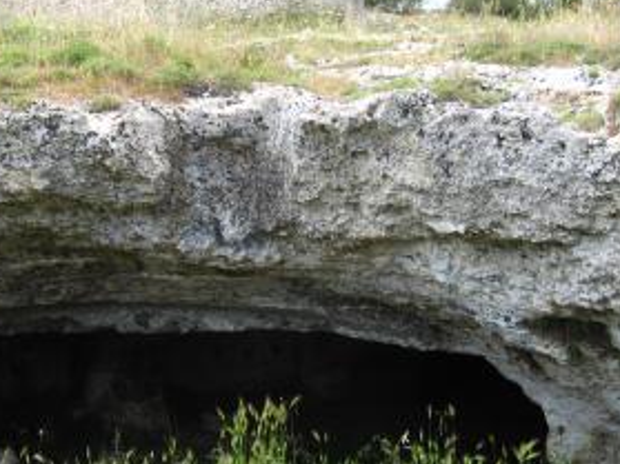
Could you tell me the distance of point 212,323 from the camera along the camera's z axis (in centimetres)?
985

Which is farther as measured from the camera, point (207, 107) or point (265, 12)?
point (265, 12)

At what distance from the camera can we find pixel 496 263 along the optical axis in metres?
8.14

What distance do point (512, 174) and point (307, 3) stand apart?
42.0 ft

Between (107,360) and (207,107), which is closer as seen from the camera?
(207,107)

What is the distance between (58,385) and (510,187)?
5.49 metres

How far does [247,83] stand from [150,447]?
400cm

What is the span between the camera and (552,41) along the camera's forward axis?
339 inches

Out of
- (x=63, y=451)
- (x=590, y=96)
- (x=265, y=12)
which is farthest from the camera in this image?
(x=265, y=12)

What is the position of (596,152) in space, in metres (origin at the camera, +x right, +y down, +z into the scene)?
(1.56, -0.44, 7.44)

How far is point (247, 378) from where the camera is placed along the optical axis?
1212cm

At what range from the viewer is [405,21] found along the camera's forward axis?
12280mm

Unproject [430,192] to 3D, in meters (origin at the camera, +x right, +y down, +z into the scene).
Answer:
(0.70, -0.24, 7.92)

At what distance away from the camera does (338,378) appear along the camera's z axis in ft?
39.2

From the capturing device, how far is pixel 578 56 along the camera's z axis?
8.35 m

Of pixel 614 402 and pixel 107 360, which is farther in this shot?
pixel 107 360

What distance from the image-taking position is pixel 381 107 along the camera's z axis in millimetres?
7930

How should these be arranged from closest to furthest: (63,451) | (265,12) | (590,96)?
(590,96)
(63,451)
(265,12)

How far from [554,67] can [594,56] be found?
26 centimetres

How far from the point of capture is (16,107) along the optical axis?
26.2 ft

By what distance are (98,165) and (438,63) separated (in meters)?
2.26

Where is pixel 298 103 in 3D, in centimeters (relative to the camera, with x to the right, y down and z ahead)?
(-7, -79, 818)

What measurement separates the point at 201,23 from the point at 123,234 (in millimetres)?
4055
